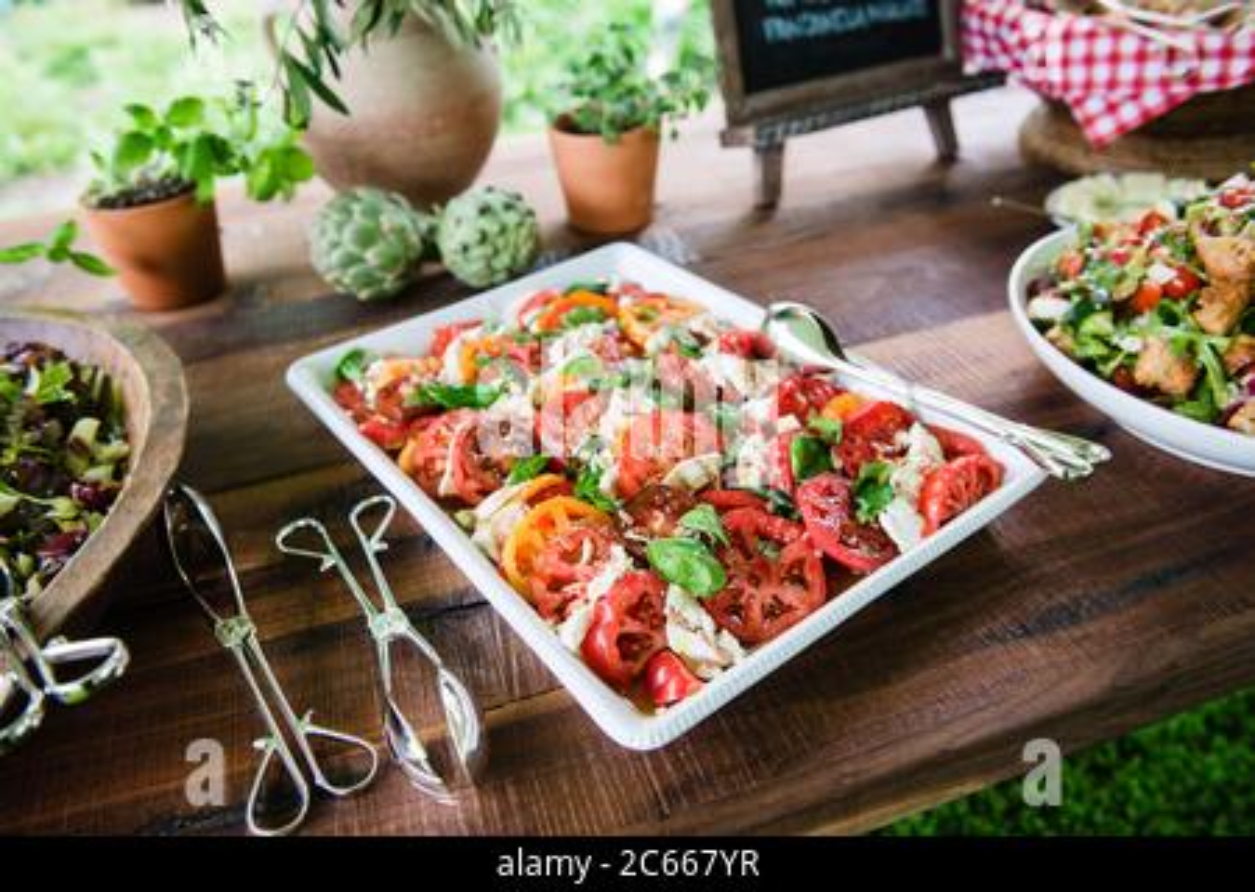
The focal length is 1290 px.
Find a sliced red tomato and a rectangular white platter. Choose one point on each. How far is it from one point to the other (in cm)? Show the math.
Sliced red tomato: at (768, 581), depth ≈ 72.0 cm
Rectangular white platter: at (495, 583), depth ≈ 71.1 cm
Gap in the image plane ≈ 15.1 cm
Depth gap = 72.0 − 71.1 = 0.9 cm
Total distance = √(gap in the image plane² + depth gap²) = √(15.1² + 0.9²) = 15.1 cm
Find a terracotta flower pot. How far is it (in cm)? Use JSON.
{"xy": [408, 115], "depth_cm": 107.5}
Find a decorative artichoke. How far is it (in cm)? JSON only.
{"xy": [369, 243], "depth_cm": 104.6}
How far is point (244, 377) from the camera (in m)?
1.02
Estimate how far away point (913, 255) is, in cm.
109.8
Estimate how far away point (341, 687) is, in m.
0.73
